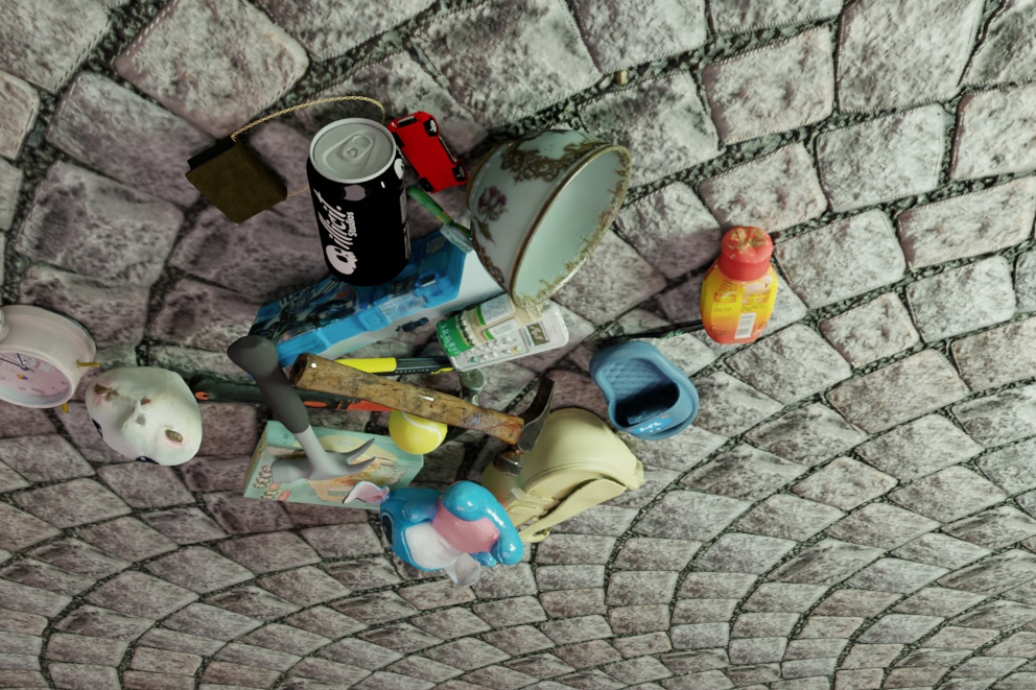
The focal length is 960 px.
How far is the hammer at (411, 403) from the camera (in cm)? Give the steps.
Edge pixels: (289, 378), (550, 403)
True size parallel to the image plane ≈ 27.4 cm
Size in pixels = √((550 - 289)² + (403 - 378)²) = 262 px
Depth = focal length × true size / size in pixels = 960 × 27.4 / 262 = 100.4 cm
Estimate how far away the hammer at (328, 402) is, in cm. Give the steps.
Edge pixels: (193, 394), (479, 391)
True size parallel to the image plane ≈ 33.2 cm
Size in pixels = √((479 - 193)² + (394 - 391)²) = 286 px
Depth = focal length × true size / size in pixels = 960 × 33.2 / 286 = 111.4 cm
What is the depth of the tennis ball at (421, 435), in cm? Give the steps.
Edge pixels: (388, 424), (444, 440)
True size parallel to the image plane ≈ 6.5 cm
Size in pixels = √((444 - 388)² + (440 - 424)²) = 58 px
Depth = focal length × true size / size in pixels = 960 × 6.5 / 58 = 107.6 cm
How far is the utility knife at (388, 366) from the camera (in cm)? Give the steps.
Edge pixels: (338, 363), (450, 363)
True size parallel to the image plane ≈ 12.3 cm
Size in pixels = 450 - 338 = 112 px
Depth = focal length × true size / size in pixels = 960 × 12.3 / 112 = 105.4 cm
